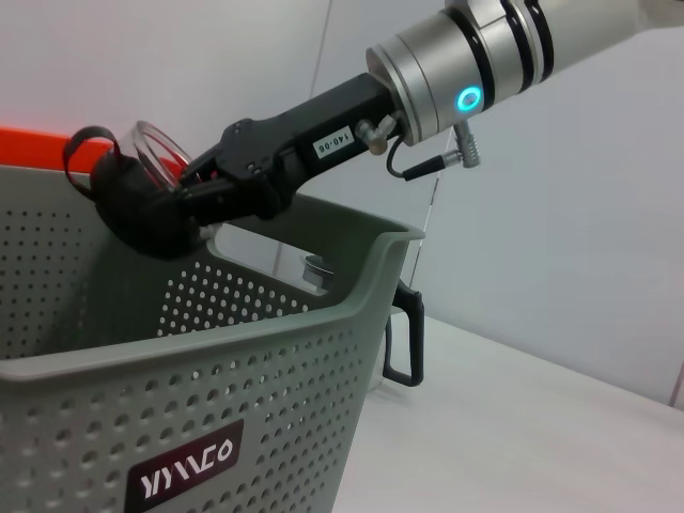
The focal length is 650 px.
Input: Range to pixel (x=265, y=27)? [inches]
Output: It's about 23 inches away.
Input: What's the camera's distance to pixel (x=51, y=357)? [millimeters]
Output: Depth: 186 millimeters.
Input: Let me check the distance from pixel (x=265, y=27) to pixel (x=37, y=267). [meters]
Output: Around 0.28 meters.
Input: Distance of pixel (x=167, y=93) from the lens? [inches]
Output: Roughly 20 inches.
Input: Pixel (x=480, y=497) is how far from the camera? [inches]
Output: 19 inches, roughly.
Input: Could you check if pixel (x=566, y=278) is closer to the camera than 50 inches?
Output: Yes.
